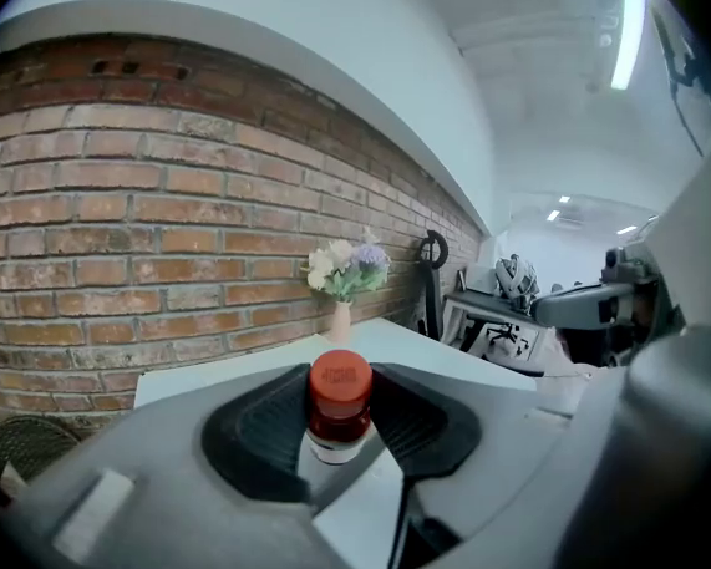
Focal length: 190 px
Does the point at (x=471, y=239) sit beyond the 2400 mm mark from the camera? nope
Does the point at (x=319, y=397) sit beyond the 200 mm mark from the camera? nope
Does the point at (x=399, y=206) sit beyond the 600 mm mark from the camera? yep
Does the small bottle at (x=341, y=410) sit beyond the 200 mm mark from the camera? nope
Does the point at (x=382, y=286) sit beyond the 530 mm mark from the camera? yep
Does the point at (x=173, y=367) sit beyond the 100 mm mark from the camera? yep
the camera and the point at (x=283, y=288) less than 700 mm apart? yep
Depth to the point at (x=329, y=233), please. 519 mm
